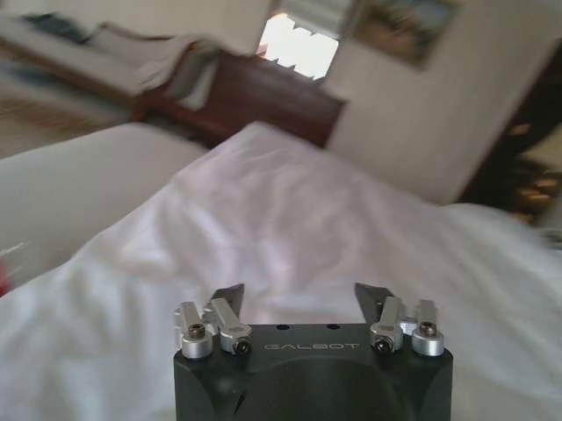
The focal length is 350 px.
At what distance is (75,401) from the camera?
247mm

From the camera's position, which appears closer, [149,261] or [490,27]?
[149,261]

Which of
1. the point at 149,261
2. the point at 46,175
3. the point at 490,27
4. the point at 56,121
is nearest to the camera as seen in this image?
the point at 149,261

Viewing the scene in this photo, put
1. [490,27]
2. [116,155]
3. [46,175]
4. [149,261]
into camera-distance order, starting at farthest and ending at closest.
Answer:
[490,27] → [116,155] → [46,175] → [149,261]

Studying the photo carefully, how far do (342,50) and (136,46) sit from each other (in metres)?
1.89

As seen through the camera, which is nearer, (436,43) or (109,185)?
(109,185)

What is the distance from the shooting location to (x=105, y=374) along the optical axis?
276 millimetres

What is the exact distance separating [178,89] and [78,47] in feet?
3.21

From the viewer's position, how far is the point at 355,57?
3.24m

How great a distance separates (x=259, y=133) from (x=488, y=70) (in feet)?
9.61

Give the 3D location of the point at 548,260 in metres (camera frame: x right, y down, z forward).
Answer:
(0.884, 0.149, 1.143)

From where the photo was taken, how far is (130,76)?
2.78 meters

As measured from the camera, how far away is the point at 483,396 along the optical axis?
0.47m

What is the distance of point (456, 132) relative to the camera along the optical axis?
3454 mm

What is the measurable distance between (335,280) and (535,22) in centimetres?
380.5

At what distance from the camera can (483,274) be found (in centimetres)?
90.5

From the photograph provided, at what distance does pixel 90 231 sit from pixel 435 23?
136.79 inches

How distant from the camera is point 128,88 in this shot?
2.71 metres

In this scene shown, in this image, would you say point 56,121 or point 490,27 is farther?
point 490,27

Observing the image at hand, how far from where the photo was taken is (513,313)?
30.29 inches

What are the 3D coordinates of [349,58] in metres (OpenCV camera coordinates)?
(0.626, -1.477, 3.244)

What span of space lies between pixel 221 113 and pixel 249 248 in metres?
2.65

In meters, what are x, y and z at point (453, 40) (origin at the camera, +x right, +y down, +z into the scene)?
(1.572, -1.607, 3.160)
